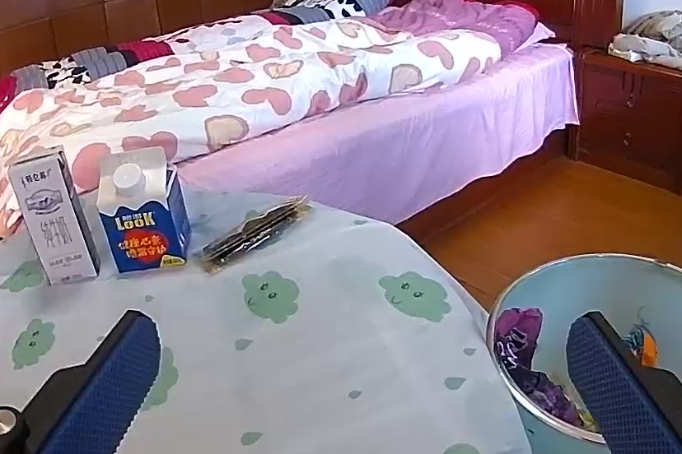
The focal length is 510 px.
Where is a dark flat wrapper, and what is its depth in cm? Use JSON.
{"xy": [257, 232], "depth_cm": 47.9}
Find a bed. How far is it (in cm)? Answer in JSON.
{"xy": [296, 96], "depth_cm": 125.8}
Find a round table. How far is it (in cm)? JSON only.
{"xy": [231, 376], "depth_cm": 32.7}
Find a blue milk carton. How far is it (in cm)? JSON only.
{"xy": [142, 220], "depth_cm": 44.4}
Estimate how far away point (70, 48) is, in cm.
293.9
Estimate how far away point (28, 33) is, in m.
2.715
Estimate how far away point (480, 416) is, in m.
0.273
